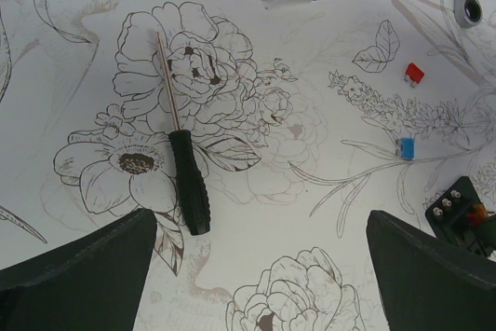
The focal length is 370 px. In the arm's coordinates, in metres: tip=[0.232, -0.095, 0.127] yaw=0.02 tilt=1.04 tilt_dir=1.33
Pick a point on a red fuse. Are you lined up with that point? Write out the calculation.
Red fuse: at (414, 74)
Going straight down, the gripper lands at: (193, 215)
Gap right in the picture ≈ 0.220 m
Gap up in the picture ≈ 0.137 m
Picture right, in the arm's axes = (cos(yaw), sin(yaw)) = (cos(0.02), sin(0.02)) = (1.000, 0.020)
Picture up, in the arm's axes = (-sin(yaw), cos(yaw)) = (-0.020, 1.000)
Move = gap right · picture right + gap up · picture up = 0.220 · (1.000, 0.020) + 0.137 · (-0.020, 1.000) = (0.217, 0.141) m
Target = tip + move = (0.232, -0.095) + (0.217, 0.141) = (0.449, 0.046) m
Length of the move = √(0.217² + 0.141²) = 0.259 m
Lined up (within 0.02 m)? 0.259 ≥ 0.02, so no
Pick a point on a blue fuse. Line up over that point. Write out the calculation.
Blue fuse: at (406, 144)
Going straight down, the gripper lands at: (193, 215)
Gap right in the picture ≈ 0.205 m
Gap up in the picture ≈ 0.066 m
Picture right, in the arm's axes = (cos(yaw), sin(yaw)) = (cos(0.02), sin(0.02)) = (1.000, 0.020)
Picture up, in the arm's axes = (-sin(yaw), cos(yaw)) = (-0.020, 1.000)
Move = gap right · picture right + gap up · picture up = 0.205 · (1.000, 0.020) + 0.066 · (-0.020, 1.000) = (0.204, 0.070) m
Target = tip + move = (0.232, -0.095) + (0.204, 0.070) = (0.436, -0.025) m
Length of the move = √(0.204² + 0.070²) = 0.216 m
Lined up before the move (within 0.02 m)? 0.216 ≥ 0.02, so no
